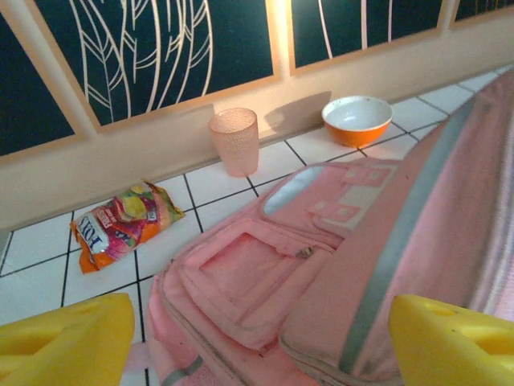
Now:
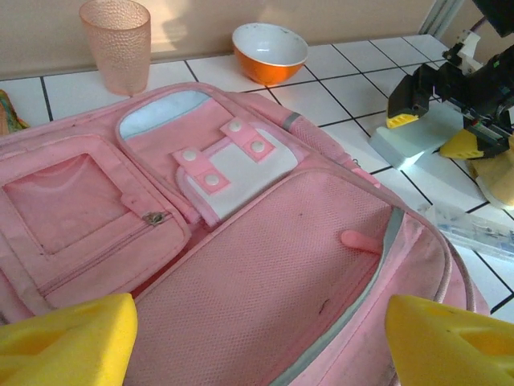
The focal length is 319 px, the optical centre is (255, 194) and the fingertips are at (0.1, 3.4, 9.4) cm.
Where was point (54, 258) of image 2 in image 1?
[240, 302]
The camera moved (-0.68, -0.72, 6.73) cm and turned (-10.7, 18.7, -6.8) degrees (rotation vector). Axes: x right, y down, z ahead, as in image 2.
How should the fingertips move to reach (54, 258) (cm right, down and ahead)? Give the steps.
In image 1: (240, 302)
Lens distortion: too large to triangulate
Estimated depth ≈ 21.4 cm
Right of the camera ≈ -13.7 cm
Down from the camera ≈ 4.3 cm
From the fingertips = (right, down, depth) − fingertips = (-13.7, 4.3, 21.4) − (0.1, 3.4, 9.4) = (-13.8, 0.9, 12.0) cm
If I closed now, would that point be between the fingertips? no
